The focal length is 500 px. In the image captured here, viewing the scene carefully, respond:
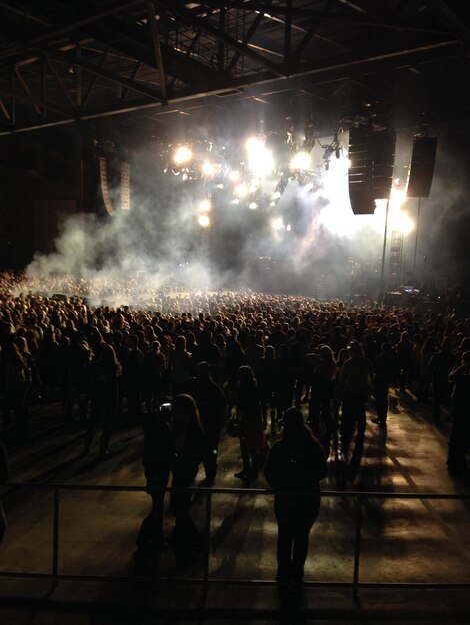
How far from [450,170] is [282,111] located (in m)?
19.7

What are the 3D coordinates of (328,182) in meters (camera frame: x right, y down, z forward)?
(7.06, -9.85, 37.62)

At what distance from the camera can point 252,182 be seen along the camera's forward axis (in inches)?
1158

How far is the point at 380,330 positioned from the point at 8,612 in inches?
396

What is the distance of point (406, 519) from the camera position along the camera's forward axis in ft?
19.6

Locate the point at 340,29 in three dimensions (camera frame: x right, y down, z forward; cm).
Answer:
(251, -674, 1186)

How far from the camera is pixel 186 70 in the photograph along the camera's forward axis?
33.4 feet

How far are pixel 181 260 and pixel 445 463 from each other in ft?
100

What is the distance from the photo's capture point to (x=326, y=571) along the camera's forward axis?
4777 mm

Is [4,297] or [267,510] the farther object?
[4,297]

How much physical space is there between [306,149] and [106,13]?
12995mm

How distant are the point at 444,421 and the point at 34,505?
8.10 m

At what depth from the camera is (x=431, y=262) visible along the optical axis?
115ft

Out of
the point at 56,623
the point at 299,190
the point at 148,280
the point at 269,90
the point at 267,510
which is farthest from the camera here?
the point at 299,190

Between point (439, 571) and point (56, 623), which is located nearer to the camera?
point (56, 623)

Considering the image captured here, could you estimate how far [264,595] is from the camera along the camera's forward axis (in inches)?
168

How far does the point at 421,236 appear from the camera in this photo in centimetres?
3553

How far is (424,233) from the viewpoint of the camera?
1388 inches

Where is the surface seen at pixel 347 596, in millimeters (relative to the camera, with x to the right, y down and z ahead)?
(967, 2445, 4285)

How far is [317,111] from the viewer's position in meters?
15.9

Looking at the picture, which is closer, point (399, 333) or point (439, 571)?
point (439, 571)

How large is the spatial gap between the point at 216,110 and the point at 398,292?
1682 cm

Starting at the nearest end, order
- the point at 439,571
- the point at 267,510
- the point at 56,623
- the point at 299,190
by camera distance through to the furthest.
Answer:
the point at 56,623 < the point at 439,571 < the point at 267,510 < the point at 299,190
